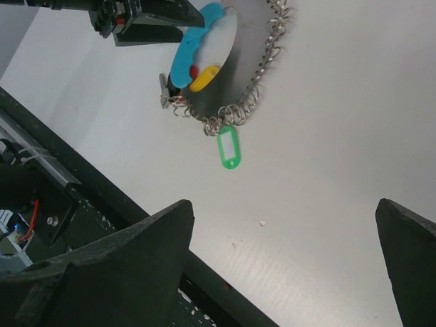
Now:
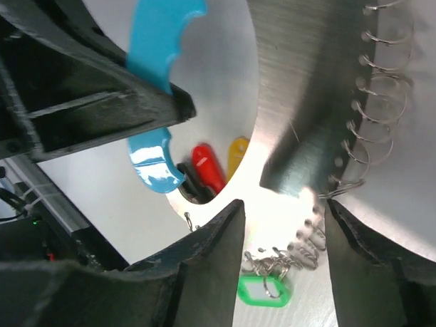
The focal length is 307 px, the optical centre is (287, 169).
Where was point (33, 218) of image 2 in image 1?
[28, 167]
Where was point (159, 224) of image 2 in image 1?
[177, 161]
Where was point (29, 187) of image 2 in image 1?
[24, 147]
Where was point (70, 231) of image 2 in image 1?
[65, 181]
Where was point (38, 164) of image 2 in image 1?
[46, 128]
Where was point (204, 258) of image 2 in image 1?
on the gripper
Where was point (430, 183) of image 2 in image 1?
[368, 115]
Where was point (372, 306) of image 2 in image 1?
on the gripper
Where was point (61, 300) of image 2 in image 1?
on the gripper
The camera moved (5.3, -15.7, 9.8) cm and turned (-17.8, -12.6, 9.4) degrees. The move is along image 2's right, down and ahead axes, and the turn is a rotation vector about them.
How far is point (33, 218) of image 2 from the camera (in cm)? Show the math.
In image 1: (28, 167)
Lens distortion: too large to triangulate
Depth ≈ 39.8 cm
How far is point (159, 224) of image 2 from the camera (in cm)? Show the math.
In image 1: (177, 161)
Lens distortion: small
Corrected for the turn = (177, 161) rotated by (17.8, 12.6, -9.4) degrees = (238, 78)
Shift in y = 78 − 224 = -146 px
Pixels from centre = 78 − 169 = -91 px
Depth = (focal length × move down − pixels from centre × move ahead) ÷ shift = (307 × (-15.7) − (-91) × 9.8) ÷ (-146) = (-4819.9 − (-891.8)) ÷ (-146) = -3928.1 ÷ (-146) = 26.9 cm
